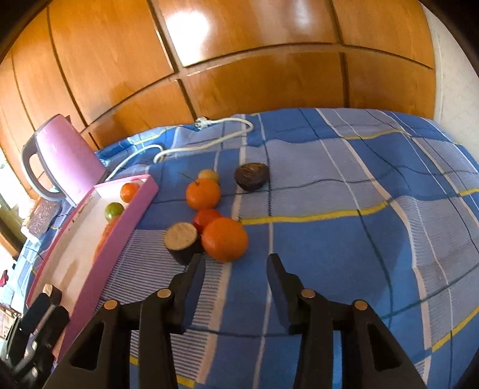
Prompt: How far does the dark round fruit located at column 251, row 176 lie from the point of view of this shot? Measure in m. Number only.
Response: 0.211

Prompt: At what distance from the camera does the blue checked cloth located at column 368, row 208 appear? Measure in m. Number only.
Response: 0.154

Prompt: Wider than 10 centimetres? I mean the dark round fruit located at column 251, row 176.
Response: no

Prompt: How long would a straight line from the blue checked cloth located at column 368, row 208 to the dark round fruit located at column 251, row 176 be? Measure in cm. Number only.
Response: 13.6

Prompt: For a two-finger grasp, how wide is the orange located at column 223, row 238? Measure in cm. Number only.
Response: 3.6

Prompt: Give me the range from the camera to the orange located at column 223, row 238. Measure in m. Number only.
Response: 0.143

